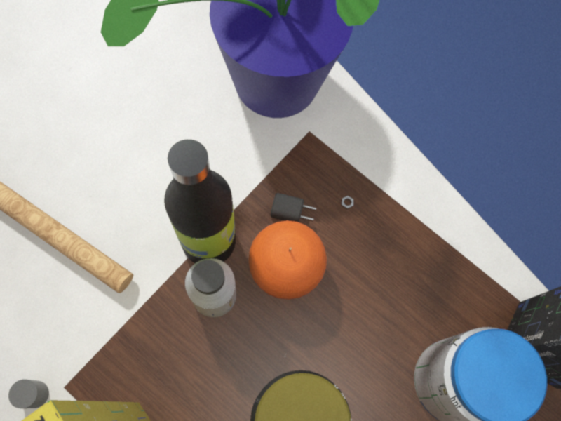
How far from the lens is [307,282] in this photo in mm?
589

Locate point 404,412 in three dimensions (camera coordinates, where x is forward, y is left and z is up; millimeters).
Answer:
(613, -128, -207)

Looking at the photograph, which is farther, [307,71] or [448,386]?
[307,71]

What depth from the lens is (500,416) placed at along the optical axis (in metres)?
0.494

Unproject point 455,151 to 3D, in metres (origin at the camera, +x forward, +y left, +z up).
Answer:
(1.459, -0.428, 0.143)

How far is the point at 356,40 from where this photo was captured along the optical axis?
1.545m

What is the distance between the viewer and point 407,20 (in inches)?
61.84

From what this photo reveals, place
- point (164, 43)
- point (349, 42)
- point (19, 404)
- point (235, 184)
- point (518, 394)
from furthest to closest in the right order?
point (349, 42), point (164, 43), point (235, 184), point (19, 404), point (518, 394)

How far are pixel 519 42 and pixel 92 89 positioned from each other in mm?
1243

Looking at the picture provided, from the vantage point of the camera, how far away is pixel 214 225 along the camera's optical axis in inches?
20.45

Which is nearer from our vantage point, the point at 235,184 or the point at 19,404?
the point at 19,404

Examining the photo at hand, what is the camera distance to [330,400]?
1.550 feet

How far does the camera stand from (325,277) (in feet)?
2.141

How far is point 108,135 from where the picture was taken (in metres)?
0.693

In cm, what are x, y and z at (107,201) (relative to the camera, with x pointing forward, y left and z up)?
(66.9, 19.4, 1.1)

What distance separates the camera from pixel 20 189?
2.191 feet

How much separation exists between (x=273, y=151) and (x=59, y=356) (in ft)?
1.052

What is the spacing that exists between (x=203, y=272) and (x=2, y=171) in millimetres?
292

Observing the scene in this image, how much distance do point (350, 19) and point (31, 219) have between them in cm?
39.0

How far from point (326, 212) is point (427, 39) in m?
1.041

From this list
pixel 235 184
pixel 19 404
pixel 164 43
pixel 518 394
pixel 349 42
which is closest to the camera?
pixel 518 394

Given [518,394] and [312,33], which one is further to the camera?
[312,33]

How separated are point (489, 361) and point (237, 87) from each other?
38.7 cm
